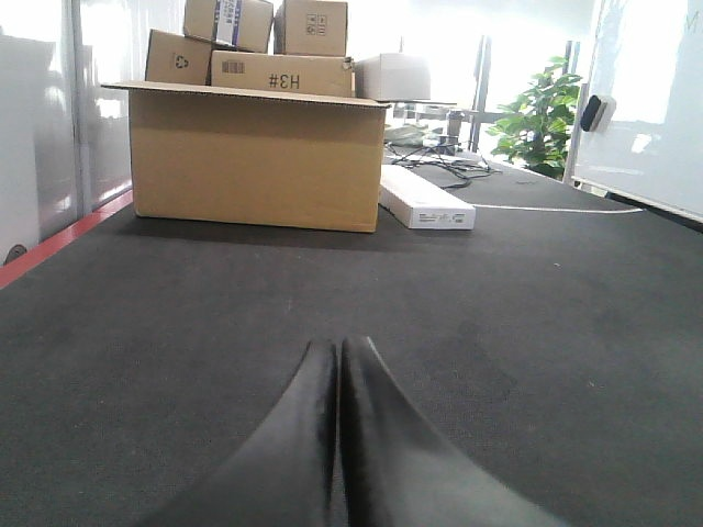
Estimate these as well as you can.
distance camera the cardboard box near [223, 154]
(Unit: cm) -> 95.3 centimeters
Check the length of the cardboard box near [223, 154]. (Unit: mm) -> 435 millimeters
